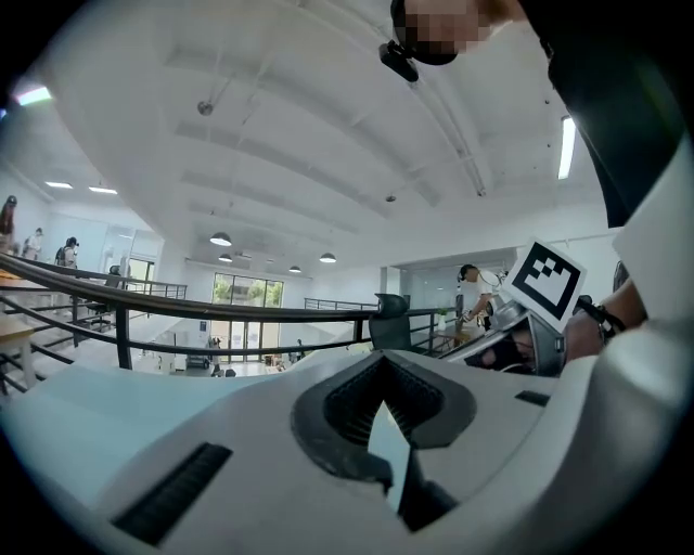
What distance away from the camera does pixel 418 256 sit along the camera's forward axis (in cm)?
420.7

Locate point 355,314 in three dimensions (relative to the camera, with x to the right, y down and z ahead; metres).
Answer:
(0.083, 0.297, 1.125)

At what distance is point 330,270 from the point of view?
6496 millimetres

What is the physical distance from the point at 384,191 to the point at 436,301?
359.0cm

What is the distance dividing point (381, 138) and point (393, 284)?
4322 millimetres

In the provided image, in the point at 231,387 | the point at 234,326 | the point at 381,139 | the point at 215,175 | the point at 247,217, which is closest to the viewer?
the point at 231,387

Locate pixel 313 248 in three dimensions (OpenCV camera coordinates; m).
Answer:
(-1.239, -1.018, 6.729)

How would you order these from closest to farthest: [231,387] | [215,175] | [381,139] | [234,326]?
[231,387]
[381,139]
[215,175]
[234,326]

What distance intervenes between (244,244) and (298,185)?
383.1 cm

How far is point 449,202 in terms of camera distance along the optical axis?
3575 millimetres

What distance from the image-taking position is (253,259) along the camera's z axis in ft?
20.72

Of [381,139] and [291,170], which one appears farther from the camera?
[291,170]

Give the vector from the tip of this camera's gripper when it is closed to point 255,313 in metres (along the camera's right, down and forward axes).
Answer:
(-0.464, 0.159, 0.661)

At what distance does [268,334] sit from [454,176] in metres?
7.50

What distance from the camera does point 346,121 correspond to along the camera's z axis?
2.02 metres

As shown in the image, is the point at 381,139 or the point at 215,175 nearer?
the point at 381,139

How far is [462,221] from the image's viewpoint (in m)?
3.33

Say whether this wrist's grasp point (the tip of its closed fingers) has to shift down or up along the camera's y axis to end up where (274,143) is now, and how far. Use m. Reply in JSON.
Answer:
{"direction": "up", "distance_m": 2.527}

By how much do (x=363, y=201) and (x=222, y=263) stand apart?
19.513ft

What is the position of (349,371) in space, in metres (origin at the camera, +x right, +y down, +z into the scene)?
(0.003, 0.046, 0.070)

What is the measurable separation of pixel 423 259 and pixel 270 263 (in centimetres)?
583.5

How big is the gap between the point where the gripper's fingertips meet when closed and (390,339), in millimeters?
1038

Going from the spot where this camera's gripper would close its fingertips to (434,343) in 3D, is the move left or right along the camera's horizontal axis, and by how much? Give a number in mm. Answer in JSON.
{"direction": "right", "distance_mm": 1267}

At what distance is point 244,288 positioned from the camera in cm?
593.7

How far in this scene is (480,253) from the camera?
3.08 metres

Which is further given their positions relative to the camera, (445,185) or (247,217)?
(247,217)

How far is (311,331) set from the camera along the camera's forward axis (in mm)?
6238
